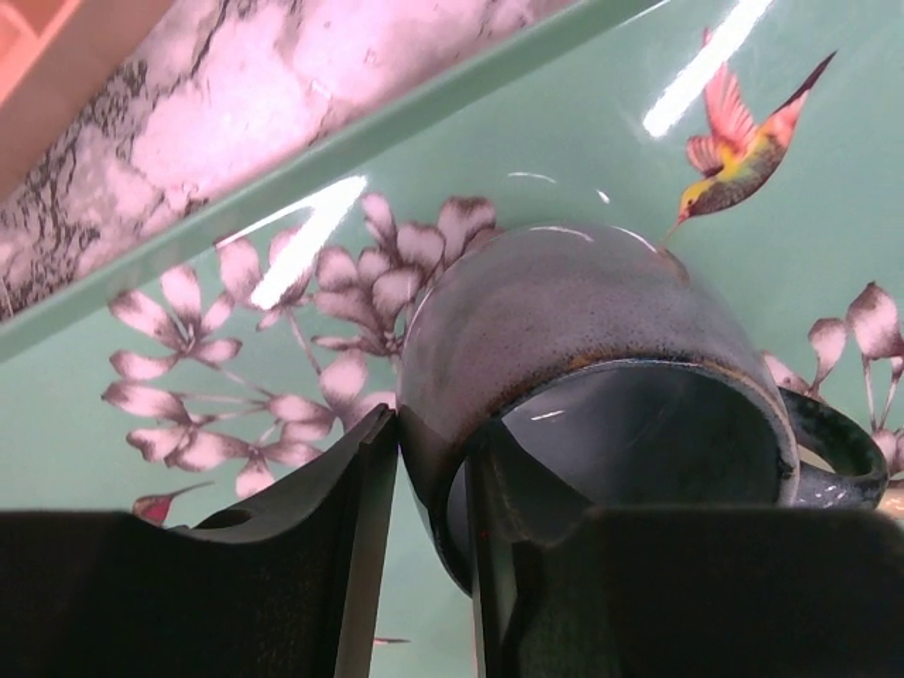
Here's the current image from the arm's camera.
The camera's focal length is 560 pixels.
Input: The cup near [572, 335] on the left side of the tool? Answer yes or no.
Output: No
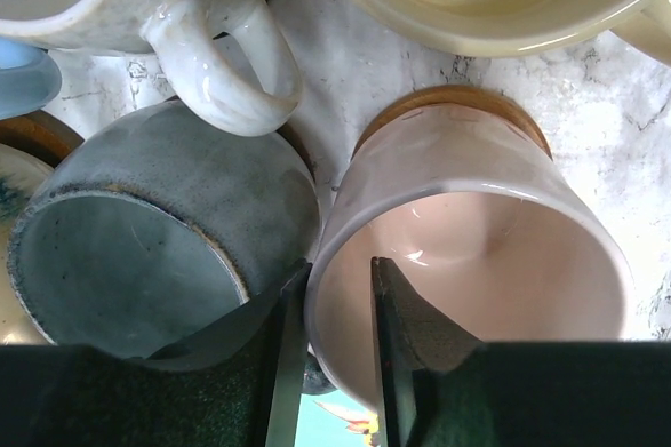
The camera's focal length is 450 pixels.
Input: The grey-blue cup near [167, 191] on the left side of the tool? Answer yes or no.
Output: Yes
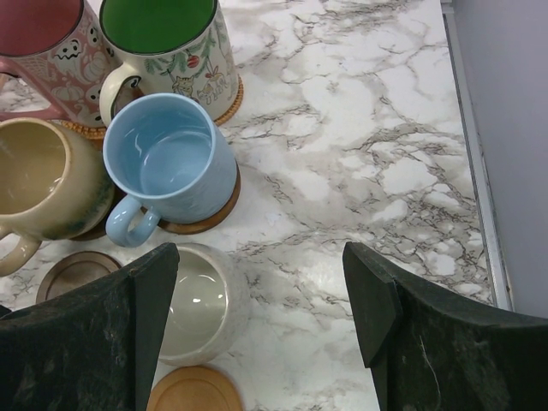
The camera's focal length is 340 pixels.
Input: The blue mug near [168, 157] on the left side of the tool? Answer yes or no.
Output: Yes
